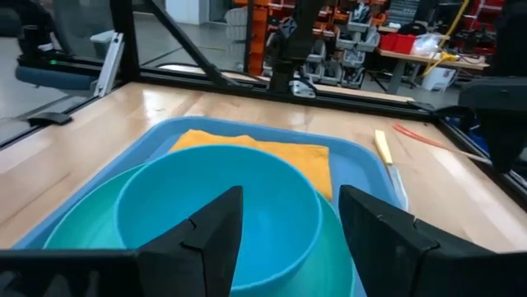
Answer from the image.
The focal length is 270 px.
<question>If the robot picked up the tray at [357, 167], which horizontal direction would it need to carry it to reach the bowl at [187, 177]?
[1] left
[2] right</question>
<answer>1</answer>
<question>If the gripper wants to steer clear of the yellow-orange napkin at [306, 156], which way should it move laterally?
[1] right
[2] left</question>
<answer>2</answer>
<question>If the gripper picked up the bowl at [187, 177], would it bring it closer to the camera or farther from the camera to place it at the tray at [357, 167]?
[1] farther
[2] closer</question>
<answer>1</answer>
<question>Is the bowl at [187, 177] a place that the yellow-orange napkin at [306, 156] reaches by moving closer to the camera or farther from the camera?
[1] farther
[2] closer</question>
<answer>2</answer>
